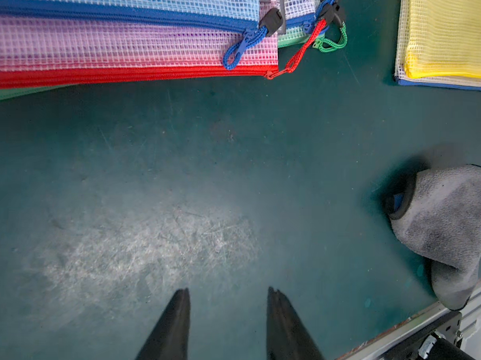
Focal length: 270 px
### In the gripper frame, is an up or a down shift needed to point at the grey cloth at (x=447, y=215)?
Down.

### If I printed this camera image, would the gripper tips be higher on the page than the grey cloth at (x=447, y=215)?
No.

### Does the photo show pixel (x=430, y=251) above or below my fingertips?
Above.

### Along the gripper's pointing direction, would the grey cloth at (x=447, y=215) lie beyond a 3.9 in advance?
Yes.

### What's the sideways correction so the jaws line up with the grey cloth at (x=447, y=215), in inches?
Right by 9.9 in.

